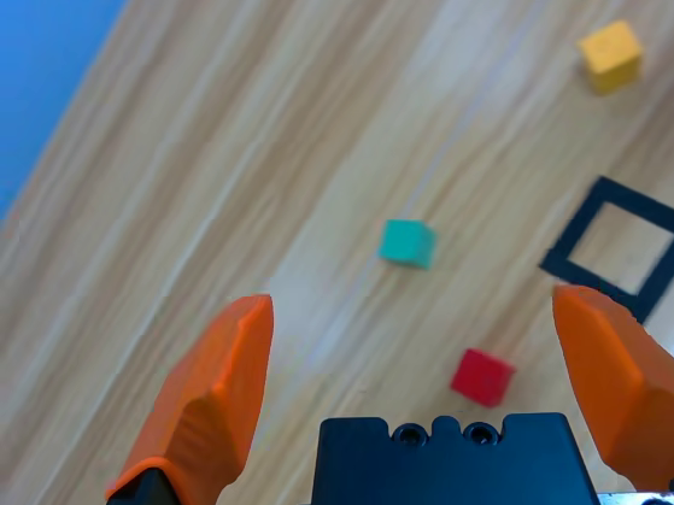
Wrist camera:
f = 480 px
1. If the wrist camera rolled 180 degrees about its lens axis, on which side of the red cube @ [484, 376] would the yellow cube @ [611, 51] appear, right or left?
left
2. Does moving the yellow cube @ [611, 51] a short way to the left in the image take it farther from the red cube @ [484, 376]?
no
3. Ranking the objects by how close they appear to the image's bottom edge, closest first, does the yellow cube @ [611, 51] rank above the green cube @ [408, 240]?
no
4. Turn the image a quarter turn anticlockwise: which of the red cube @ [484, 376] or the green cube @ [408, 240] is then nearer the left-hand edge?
the green cube
